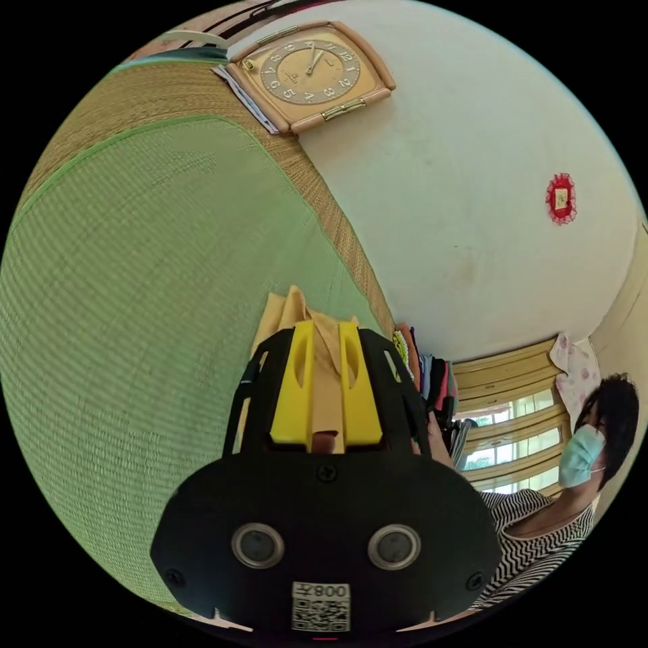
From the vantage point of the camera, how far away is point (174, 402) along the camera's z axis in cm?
16.0

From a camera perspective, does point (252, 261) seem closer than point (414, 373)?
Yes

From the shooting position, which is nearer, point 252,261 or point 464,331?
point 252,261

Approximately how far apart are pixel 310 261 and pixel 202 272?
0.934 feet

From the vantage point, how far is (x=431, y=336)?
4.868 feet

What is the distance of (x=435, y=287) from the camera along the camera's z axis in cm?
103.6

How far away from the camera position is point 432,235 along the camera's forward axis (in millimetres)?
759

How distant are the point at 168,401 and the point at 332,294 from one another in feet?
1.477

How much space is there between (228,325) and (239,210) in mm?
208

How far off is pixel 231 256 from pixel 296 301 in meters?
0.145

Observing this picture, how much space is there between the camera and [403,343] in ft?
3.897

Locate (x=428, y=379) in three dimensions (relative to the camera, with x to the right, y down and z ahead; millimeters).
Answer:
(848, 411, 1424)

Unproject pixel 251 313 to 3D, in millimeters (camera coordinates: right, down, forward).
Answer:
(-117, -26, 281)

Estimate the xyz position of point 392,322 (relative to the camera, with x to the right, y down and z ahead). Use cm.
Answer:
(45.7, -5.0, 128.4)

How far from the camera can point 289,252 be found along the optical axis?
38.6cm

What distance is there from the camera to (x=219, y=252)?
9.53 inches

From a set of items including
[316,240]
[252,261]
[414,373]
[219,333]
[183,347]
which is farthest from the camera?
[414,373]

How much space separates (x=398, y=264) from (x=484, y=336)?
1.215 meters

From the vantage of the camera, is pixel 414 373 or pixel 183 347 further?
pixel 414 373

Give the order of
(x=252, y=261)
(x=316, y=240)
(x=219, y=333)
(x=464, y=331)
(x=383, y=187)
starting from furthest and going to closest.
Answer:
(x=464, y=331)
(x=383, y=187)
(x=316, y=240)
(x=252, y=261)
(x=219, y=333)

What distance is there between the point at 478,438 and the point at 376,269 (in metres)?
1.906

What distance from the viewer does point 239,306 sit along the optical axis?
264 millimetres

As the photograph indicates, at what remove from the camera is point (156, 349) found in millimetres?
157
